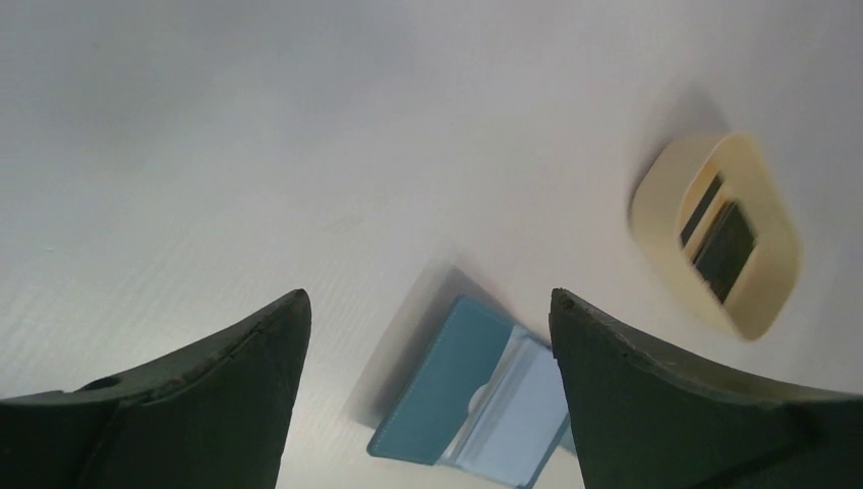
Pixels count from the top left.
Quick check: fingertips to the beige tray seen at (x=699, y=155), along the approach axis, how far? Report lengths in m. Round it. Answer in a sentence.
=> The beige tray seen at (x=699, y=155) lies ahead of the gripper tips, along the gripper axis, by 0.16 m.
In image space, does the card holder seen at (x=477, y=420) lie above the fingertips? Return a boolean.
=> False.
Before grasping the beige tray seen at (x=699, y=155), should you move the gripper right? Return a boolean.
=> true
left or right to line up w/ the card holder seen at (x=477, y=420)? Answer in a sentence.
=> In the photo, the card holder seen at (x=477, y=420) is found to the right of the gripper.
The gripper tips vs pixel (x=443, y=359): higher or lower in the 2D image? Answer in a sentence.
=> In the 2D image, the gripper tips appear higher than pixel (x=443, y=359).
